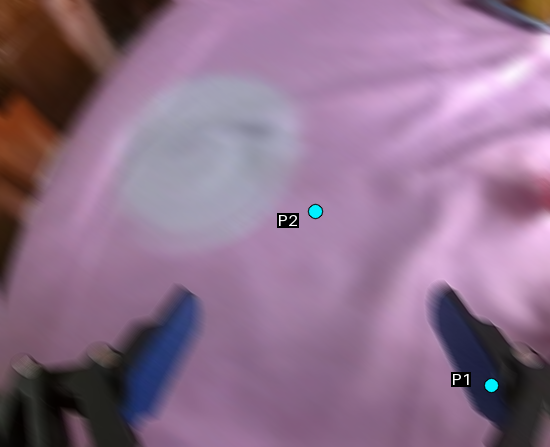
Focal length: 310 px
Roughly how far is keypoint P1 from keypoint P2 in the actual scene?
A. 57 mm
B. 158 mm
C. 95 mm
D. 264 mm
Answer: B
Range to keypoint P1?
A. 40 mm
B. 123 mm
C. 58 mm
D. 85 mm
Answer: C
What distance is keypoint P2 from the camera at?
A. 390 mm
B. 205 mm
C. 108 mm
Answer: B
